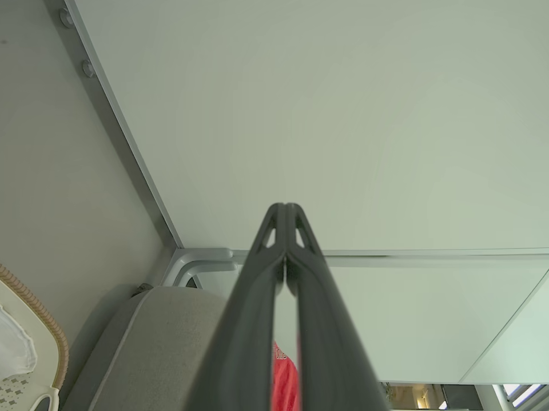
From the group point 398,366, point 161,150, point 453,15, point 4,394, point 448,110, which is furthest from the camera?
point 398,366

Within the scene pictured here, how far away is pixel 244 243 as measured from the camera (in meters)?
0.875

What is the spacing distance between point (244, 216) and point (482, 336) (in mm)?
1004

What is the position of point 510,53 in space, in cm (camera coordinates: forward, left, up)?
(50.7, -45.0, 29.0)

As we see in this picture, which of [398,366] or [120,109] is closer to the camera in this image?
[120,109]

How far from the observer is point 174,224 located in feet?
2.781

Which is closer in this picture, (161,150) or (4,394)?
(4,394)

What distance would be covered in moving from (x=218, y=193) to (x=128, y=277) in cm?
35.3

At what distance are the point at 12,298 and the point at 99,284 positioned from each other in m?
0.353

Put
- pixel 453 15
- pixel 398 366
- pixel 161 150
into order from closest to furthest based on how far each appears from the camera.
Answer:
pixel 453 15
pixel 161 150
pixel 398 366

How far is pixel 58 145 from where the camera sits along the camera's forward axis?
591 millimetres

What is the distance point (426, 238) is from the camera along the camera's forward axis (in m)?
0.783

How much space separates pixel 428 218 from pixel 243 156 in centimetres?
52.4

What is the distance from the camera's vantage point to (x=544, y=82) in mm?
524

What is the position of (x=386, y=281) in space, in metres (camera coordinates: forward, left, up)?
(0.888, -0.366, -0.249)

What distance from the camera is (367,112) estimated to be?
24.02 inches

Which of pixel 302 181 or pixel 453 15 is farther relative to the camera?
pixel 302 181

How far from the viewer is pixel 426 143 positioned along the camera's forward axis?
62.9cm

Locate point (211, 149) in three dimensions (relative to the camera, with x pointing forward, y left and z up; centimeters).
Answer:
(69.7, 15.6, 14.1)

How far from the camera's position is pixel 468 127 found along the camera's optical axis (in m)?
0.595

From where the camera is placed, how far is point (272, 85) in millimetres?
603

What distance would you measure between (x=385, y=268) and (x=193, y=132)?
684 millimetres

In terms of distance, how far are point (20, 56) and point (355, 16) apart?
646 millimetres
